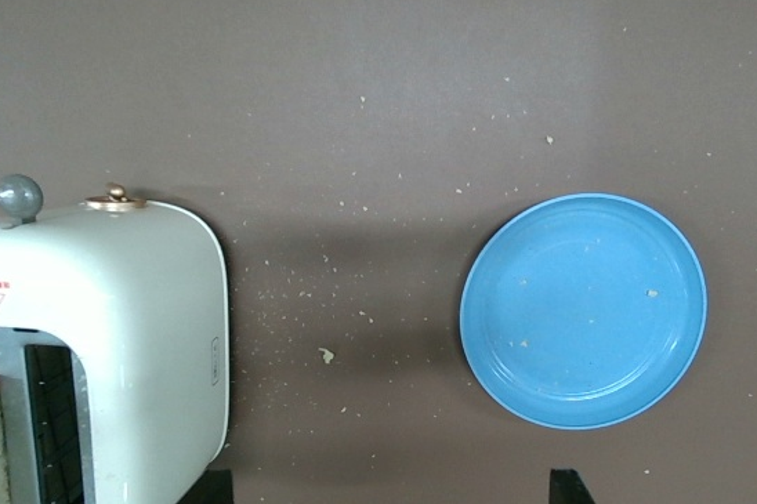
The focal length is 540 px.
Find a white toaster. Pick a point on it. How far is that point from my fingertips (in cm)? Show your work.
Where the fingertips would meet: pixel (393, 480), depth ≈ 16.4 cm
White toaster: pixel (105, 356), depth ≈ 28.5 cm
Forward = object depth − fingertip depth = 28.5 − 16.4 = 12.1 cm
Right of the fingertips ≈ -16.2 cm
Down from the fingertips ≈ -2.0 cm
Total distance = √(forward² + right² + down²) = √(12.1² + (-16.2)² + (-2.0)²) = 20.3 cm
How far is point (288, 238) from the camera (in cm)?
43.3
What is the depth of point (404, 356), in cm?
45.9
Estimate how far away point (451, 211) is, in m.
0.432
